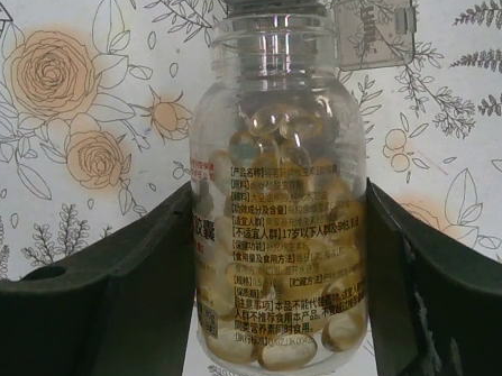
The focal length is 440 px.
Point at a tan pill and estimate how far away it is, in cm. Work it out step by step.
Pixel: (292, 351)
Edges: (261, 352), (316, 352)
Size in pixels = 316 − 261 = 55 px
Real size ≈ 1.4 cm
Distance from the camera = focal length × real size / size in pixels = 440 × 1.4 / 55 = 11.2 cm
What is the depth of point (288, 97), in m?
0.112
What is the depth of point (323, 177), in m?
0.111
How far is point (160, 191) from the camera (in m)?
0.197
